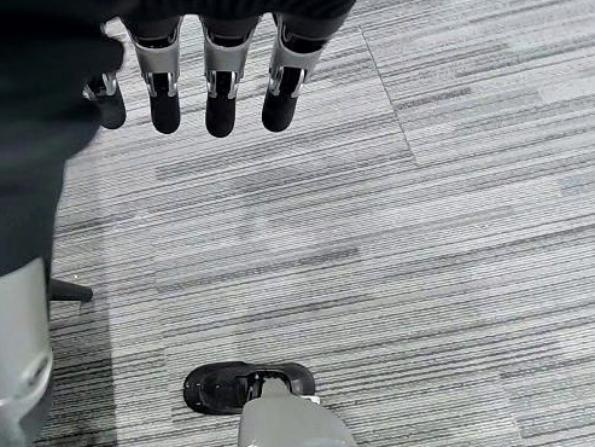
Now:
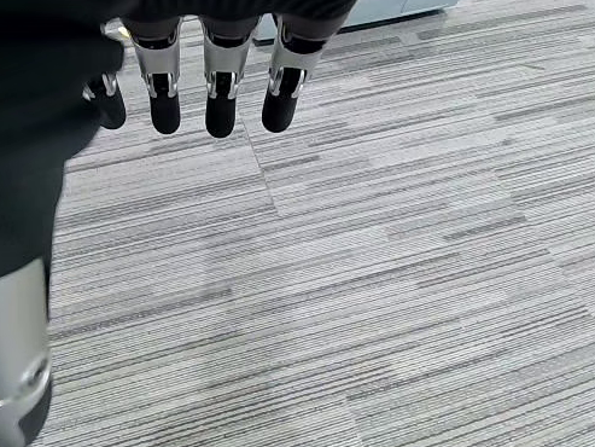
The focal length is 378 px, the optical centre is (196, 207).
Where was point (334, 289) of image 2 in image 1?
[489, 253]
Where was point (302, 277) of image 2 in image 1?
[447, 237]
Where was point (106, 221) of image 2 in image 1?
[213, 170]
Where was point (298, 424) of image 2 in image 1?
[441, 398]
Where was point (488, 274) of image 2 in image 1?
out of view
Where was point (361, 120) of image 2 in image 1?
[527, 40]
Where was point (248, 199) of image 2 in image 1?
[377, 145]
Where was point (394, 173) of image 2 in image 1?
[571, 109]
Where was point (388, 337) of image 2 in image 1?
[555, 311]
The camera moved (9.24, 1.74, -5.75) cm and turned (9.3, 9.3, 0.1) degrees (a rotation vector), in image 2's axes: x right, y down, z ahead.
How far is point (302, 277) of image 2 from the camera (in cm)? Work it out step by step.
Same point in image 1: (447, 237)
Lens distortion: small
Without the rotation = (447, 237) rotated by (-9.3, -9.3, -0.1) degrees = (371, 294)
Disparity in x = 371 - 302 = 69 px
Pixels from centre = 371 - 196 = 175 px
Depth = (focal length × move right - pixels from centre × move ahead) / disparity = (378 × 9.24 - 175 × (-5.75)) / 69 = (3492.72 - (-1006.25)) / 69 = 4498.97 / 69 = 65.2 cm
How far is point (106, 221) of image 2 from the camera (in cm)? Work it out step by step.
Same point in image 1: (213, 170)
Lens distortion: small
Without the rotation = (213, 170) rotated by (-9.3, -9.3, -0.1) degrees = (151, 232)
Disparity in x = 151 - 106 = 45 px
Pixels from centre = 151 - 196 = -45 px
Depth = (focal length × move right - pixels from centre × move ahead) / disparity = (378 × 9.24 - (-45) × (-5.75)) / 45 = (3492.72 - 258.75) / 45 = 3233.97 / 45 = 71.9 cm
